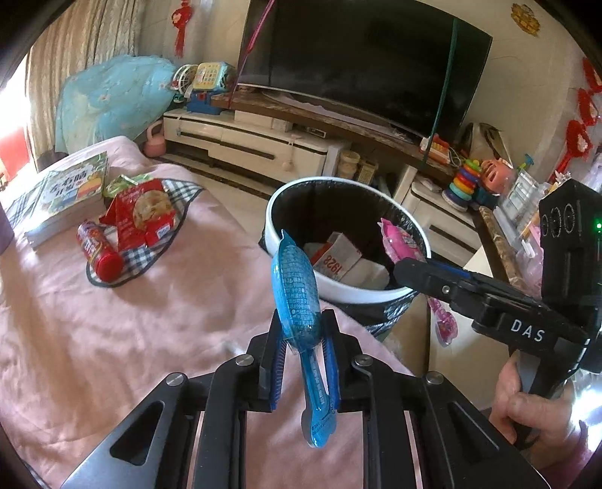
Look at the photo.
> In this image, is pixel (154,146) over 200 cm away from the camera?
No
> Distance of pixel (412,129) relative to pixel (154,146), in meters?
approx 1.488 m
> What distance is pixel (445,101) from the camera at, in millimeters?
674 mm, roughly.
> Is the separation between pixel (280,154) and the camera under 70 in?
Yes
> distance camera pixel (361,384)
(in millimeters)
Close to 70 mm.
